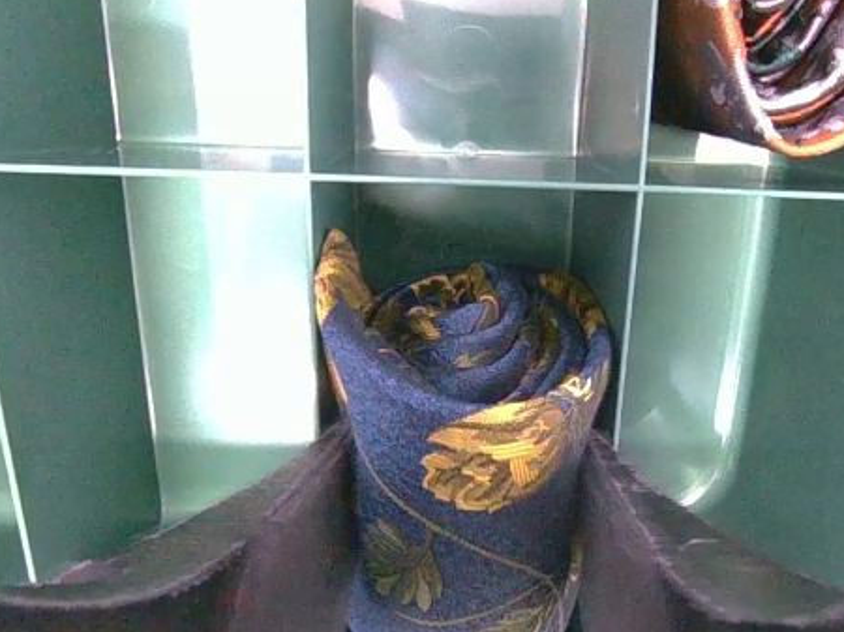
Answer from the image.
Is the fabric near column 811, row 12 left or right of the gripper, and by how much? A rough figure will do.

Right by 3 in.

